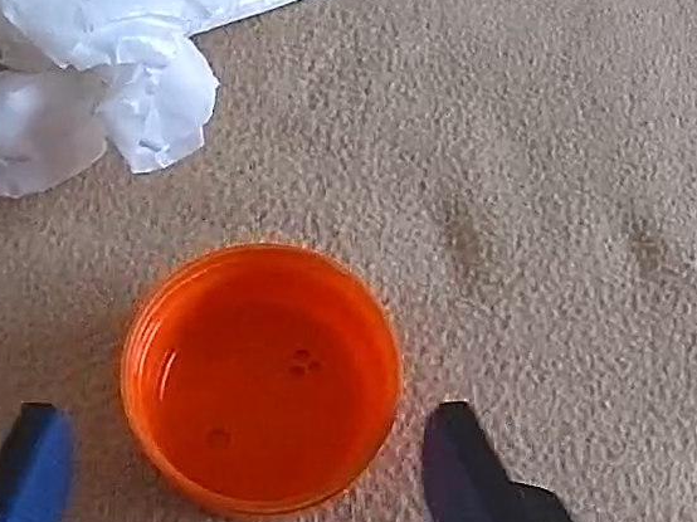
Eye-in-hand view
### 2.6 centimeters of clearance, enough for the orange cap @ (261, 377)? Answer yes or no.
no

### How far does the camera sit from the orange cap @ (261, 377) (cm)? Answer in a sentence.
The depth at the orange cap @ (261, 377) is 13.5 centimeters.

